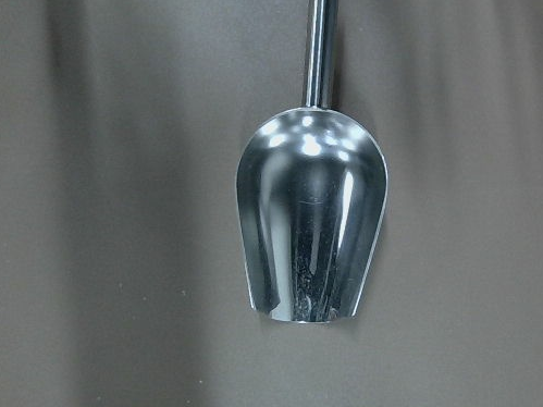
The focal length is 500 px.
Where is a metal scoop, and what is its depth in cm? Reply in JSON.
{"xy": [312, 169], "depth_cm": 31.7}
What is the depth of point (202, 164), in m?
0.354
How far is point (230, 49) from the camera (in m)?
0.355
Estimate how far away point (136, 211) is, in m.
0.350
